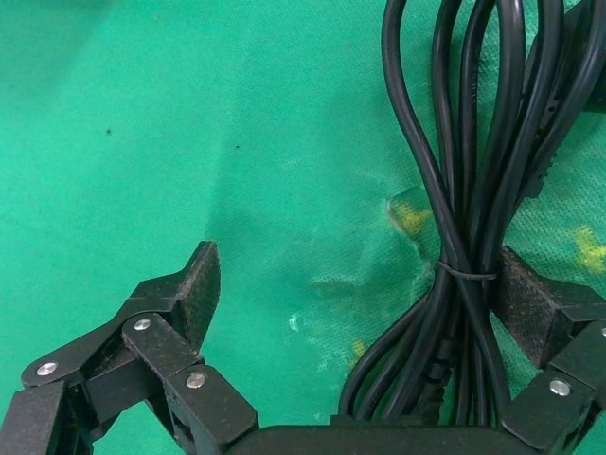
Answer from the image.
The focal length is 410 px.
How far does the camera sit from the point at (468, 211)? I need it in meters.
Looks like 0.136 m.
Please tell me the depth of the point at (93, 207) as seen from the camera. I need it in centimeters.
Maybe 21.2 cm.
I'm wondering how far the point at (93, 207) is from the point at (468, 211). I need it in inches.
7.0 in or so.
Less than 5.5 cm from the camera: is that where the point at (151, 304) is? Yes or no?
No.
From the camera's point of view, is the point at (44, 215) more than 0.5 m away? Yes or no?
No.
